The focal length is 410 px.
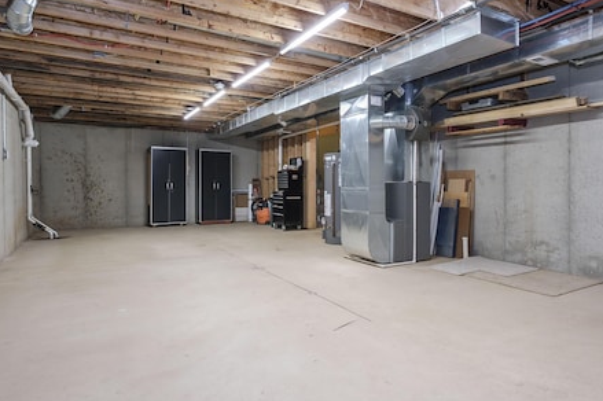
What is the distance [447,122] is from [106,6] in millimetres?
3967

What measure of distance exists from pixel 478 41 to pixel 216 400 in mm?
3427

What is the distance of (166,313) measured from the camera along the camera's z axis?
136 inches

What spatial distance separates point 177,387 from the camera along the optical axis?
2.21 metres

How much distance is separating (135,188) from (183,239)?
3.58m

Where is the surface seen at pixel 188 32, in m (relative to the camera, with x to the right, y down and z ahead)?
(-1.16, -1.77, 4.46)

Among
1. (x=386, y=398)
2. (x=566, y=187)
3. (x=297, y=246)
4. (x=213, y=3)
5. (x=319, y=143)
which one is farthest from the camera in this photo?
(x=319, y=143)

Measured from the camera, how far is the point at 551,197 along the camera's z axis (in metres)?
4.48

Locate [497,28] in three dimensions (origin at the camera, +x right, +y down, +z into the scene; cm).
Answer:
(175, -154, 347)

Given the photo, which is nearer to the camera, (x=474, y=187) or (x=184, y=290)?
(x=184, y=290)

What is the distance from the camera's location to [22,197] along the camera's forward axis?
25.9 feet

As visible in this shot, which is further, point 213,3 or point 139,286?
point 139,286

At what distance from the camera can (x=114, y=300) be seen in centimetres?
392

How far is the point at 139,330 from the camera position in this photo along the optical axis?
3.10 meters

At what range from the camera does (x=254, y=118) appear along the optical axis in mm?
8144

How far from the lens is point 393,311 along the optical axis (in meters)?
3.30

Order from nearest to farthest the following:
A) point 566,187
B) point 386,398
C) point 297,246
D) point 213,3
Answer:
point 386,398
point 213,3
point 566,187
point 297,246

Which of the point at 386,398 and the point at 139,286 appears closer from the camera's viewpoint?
the point at 386,398

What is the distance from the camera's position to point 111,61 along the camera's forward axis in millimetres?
5373

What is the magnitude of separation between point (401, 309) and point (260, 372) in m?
1.45

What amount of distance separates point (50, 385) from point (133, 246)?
5177 millimetres

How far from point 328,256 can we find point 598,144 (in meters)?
3.62

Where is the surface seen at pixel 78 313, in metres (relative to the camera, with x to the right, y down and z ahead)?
(-1.75, 0.90, 3.55)
